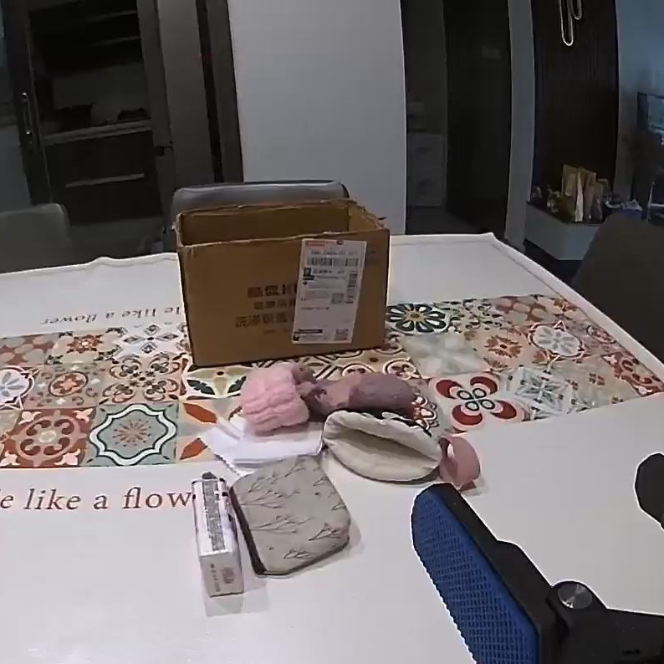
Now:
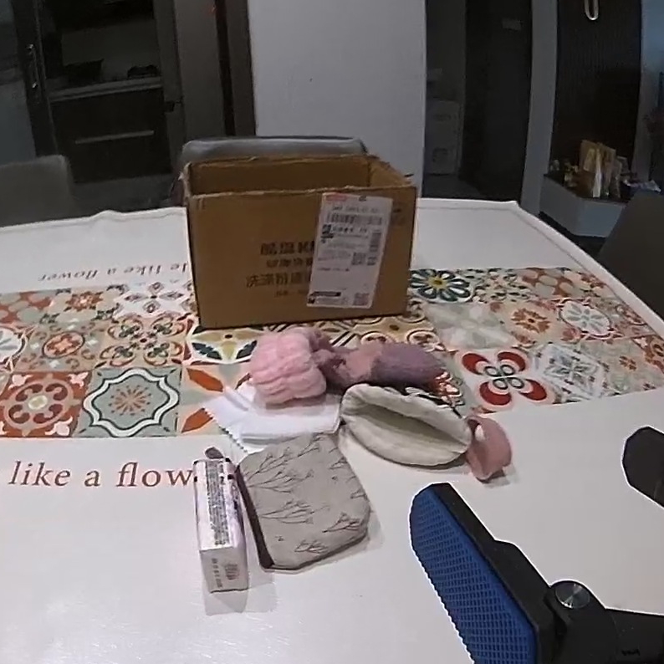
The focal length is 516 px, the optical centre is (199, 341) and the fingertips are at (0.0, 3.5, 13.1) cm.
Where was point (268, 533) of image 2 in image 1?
[260, 544]
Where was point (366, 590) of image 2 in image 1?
[351, 591]
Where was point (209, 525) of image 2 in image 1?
[207, 535]
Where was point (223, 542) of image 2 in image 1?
[219, 549]
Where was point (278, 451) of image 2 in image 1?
[267, 472]
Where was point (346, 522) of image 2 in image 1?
[329, 531]
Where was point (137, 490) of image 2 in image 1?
[141, 511]
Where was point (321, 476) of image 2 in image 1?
[306, 492]
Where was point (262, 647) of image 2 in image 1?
[259, 643]
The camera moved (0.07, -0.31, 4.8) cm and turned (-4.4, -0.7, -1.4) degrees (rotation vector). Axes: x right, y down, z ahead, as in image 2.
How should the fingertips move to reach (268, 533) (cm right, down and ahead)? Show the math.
Same point in image 1: (260, 544)
Lens distortion: too large to triangulate
Depth ≈ 32.1 cm
Right of the camera ≈ 4.5 cm
Down from the camera ≈ 12.7 cm
Offset = (right, down, depth) - fingertips = (4.5, 12.7, 32.1) - (0.0, 3.5, 13.1) = (4.5, 9.2, 19.0) cm
Between the fingers? no
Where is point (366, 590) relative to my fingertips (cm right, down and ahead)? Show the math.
Same point in image 1: (351, 591)
Lens distortion: large, but it mostly cancels out here
Corrected for the turn = (351, 591) rotated by (4.4, 0.7, 1.4) degrees = (347, 548)
Parallax in y = 548 - 590 = -42 px
Pixels from centre = 548 - 341 = 207 px
Depth = (focal length * move down - pixels from centre * move ahead) / parallax = (516 * (-0.31) - 207 * 4.8) / (-42) = (-159.96 - 993.6) / (-42) = -1153.56 / (-42) = 27.5 cm
Right of the camera ≈ 10.1 cm
Down from the camera ≈ 15.2 cm
Offset = (right, down, depth) - fingertips = (10.1, 15.2, 27.5) - (0.0, 3.5, 13.1) = (10.1, 11.7, 14.4) cm
Between the fingers? no
